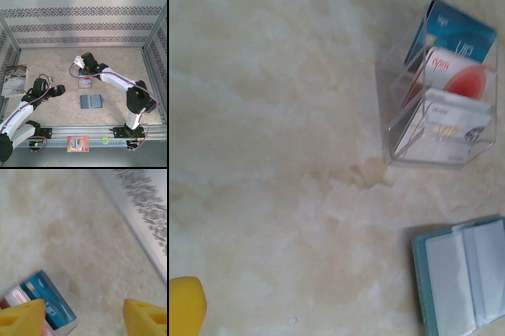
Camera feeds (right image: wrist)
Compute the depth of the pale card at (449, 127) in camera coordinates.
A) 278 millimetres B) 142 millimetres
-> A) 278 millimetres
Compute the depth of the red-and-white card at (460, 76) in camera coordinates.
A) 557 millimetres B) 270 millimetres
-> B) 270 millimetres
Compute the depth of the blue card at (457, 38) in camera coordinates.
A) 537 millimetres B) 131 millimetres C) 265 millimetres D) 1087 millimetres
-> C) 265 millimetres
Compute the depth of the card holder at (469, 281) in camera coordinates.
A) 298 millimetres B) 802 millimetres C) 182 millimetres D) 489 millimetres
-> A) 298 millimetres
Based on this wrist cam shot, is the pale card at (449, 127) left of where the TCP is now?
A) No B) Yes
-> A) No
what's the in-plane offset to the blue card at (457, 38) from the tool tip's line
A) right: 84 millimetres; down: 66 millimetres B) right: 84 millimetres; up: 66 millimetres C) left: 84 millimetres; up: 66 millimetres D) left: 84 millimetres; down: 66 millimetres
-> B) right: 84 millimetres; up: 66 millimetres
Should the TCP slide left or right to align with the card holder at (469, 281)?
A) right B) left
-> A) right
